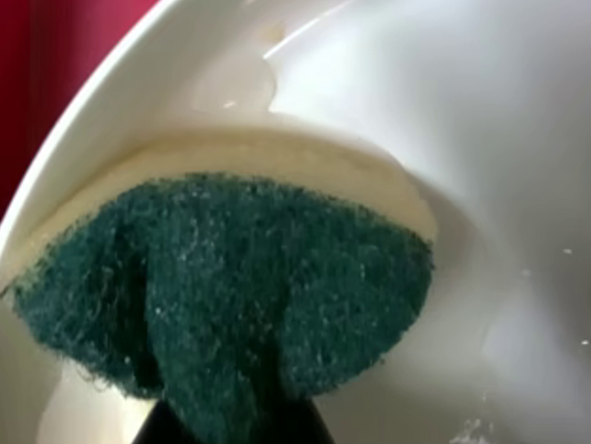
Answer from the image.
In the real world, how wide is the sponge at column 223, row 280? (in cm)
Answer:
A gripper closing on the sponge at column 223, row 280 needs an opening of about 5.1 cm.
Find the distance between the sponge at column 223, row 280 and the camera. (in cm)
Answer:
Looking through the camera, the sponge at column 223, row 280 is about 7.6 cm away.
